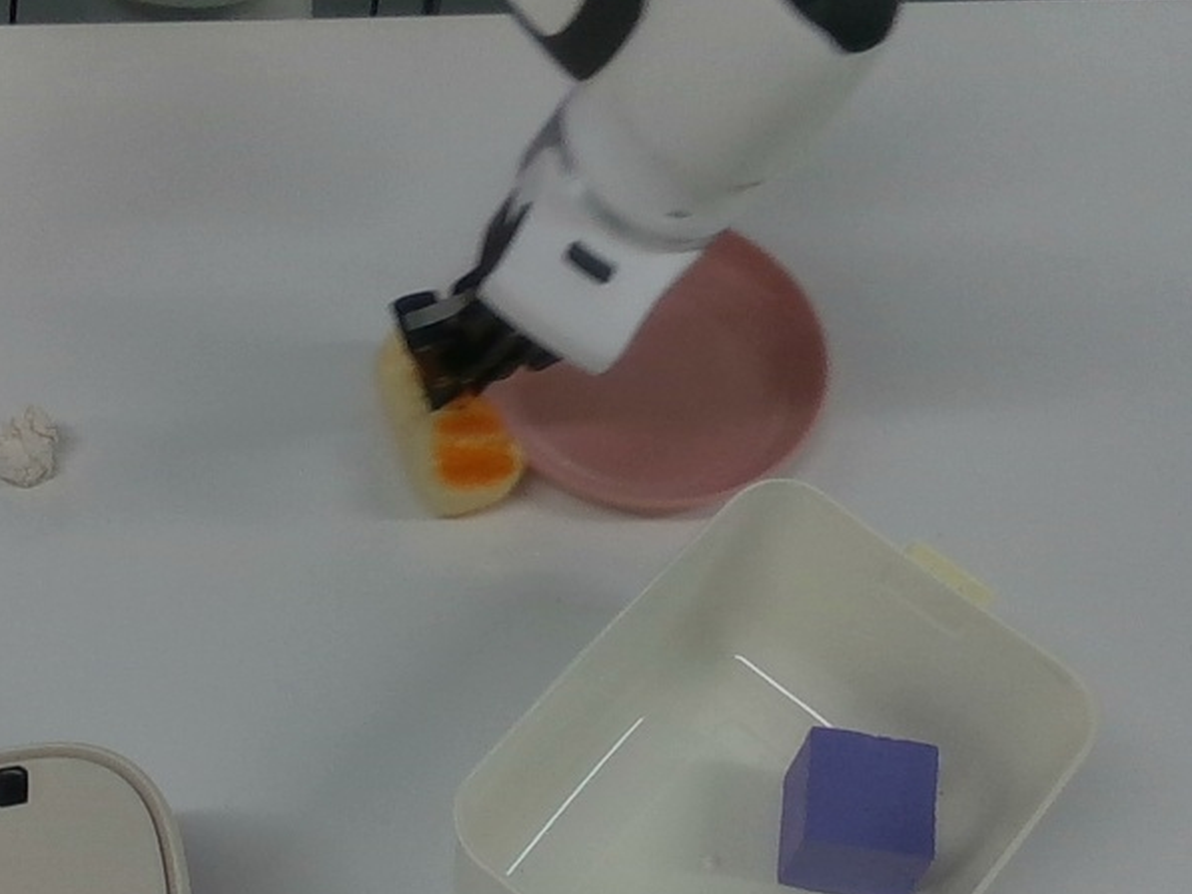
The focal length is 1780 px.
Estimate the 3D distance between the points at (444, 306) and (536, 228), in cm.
11.6
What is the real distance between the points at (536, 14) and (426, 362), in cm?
20.8
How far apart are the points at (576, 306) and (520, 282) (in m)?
0.03
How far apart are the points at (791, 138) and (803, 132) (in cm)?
0.5
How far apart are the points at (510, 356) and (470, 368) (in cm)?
2.5
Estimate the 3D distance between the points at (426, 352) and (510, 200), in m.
0.09
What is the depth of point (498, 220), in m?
0.81
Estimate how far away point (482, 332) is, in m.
0.86
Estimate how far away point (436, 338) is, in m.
0.86
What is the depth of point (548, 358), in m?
0.91
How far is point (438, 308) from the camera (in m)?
0.85
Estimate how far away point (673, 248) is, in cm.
74.3
